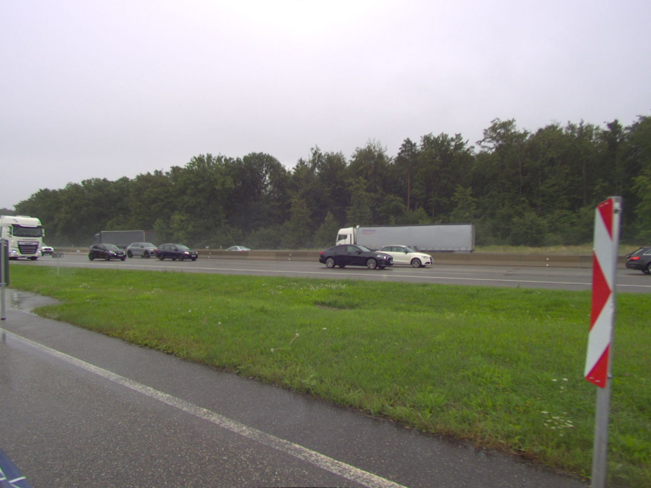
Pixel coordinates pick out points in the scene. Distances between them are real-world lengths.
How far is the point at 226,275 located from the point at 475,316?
11.0 m

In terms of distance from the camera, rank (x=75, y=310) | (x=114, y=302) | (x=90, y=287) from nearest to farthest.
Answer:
(x=75, y=310), (x=114, y=302), (x=90, y=287)

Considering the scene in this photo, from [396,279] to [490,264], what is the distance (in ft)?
55.0

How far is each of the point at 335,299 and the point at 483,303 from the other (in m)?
3.96

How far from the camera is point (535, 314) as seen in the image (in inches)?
370

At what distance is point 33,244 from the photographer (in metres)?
36.5

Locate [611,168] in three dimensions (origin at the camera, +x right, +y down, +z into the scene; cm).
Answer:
(5136, -1312, 7561)

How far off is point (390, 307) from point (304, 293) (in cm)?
321

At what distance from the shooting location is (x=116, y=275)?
19.4 metres

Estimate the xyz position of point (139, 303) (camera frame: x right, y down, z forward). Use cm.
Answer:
(-468, 144, 999)

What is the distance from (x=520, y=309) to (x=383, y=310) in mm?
3190

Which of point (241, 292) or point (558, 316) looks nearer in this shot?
point (558, 316)

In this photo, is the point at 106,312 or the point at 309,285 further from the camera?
the point at 309,285

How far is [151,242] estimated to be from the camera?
70371 millimetres

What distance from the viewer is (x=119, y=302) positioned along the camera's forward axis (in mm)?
10444

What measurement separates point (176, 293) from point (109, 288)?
3709mm

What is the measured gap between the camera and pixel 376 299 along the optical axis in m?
11.8

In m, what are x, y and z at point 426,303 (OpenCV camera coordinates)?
(2.65, 1.53, 10.86)

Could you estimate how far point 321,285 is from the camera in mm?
13966

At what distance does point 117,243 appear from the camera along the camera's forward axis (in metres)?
75.5

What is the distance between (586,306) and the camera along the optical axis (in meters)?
9.73

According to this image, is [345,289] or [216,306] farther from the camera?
[345,289]

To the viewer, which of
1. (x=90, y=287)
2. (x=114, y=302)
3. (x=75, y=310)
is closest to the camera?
(x=75, y=310)
